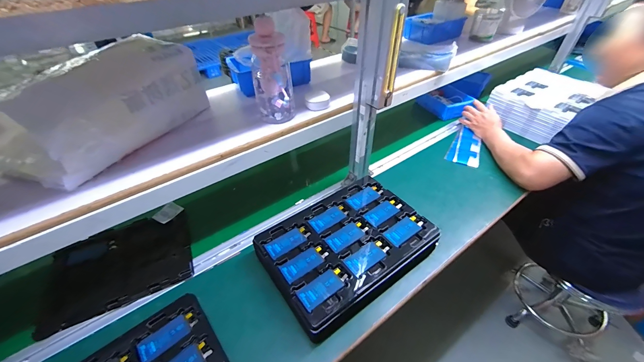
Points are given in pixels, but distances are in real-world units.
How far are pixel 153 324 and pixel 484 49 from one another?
1159mm

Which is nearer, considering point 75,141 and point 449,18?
point 75,141

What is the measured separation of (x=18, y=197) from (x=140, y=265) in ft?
0.800

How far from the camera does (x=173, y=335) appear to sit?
47.8cm

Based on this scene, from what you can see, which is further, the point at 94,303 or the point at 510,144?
the point at 510,144

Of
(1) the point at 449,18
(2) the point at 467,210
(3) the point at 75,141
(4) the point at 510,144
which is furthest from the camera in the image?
(1) the point at 449,18

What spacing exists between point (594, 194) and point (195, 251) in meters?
1.036

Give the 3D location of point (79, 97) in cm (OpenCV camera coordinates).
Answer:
(-37.3, -12.9, 42.5)

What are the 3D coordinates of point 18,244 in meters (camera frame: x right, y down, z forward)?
(-0.423, 0.089, 0.384)

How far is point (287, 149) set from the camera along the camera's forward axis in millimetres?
593

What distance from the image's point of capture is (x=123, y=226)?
661 mm

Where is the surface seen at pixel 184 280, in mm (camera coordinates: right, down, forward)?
(-280, 203, 560)

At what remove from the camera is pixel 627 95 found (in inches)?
26.32

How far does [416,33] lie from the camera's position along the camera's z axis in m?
0.965

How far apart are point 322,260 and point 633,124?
77.8 cm

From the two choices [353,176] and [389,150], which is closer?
[353,176]

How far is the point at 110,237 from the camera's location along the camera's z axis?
2.117 ft

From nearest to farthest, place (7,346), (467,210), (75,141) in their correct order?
(75,141) < (7,346) < (467,210)

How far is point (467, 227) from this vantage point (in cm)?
66.6

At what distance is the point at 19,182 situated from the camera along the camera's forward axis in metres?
0.451

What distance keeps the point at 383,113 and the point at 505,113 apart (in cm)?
42.7

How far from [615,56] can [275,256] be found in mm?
987

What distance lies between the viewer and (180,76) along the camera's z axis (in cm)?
56.4
